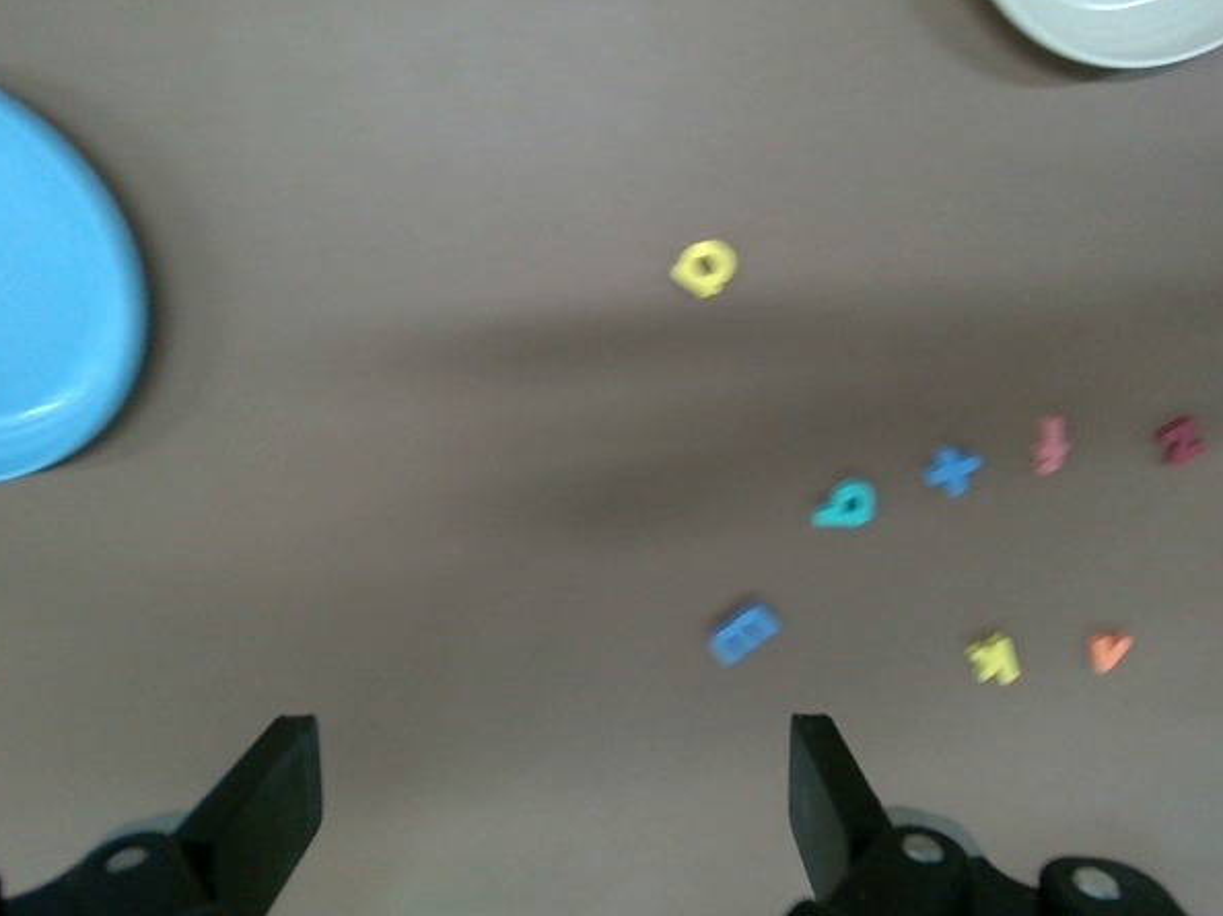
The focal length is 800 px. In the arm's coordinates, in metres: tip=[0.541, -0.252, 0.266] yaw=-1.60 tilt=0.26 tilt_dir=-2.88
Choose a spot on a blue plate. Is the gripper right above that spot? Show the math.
Blue plate: at (46, 297)
Going straight down, the gripper lands at: (548, 377)
Offset right in the image ≈ -0.245 m
Offset up in the image ≈ 0.052 m
Image right, in the arm's axes = (cos(yaw), sin(yaw)) = (cos(-1.60), sin(-1.60)) = (-0.029, -1.000)
Image up, in the arm's axes = (-sin(yaw), cos(yaw)) = (1.000, -0.029)
Move = offset right × image right + offset up × image up = -0.245 × (-0.029, -1.000) + 0.052 × (1.000, -0.029) = (0.059, 0.243) m
New position = tip + move = (0.541, -0.252) + (0.059, 0.243) = (0.600, -0.009) m
Length of the move = √(0.059² + 0.243²) = 0.250 m
Lined up (within 0.02 m)? 0.250 ≥ 0.02, so no
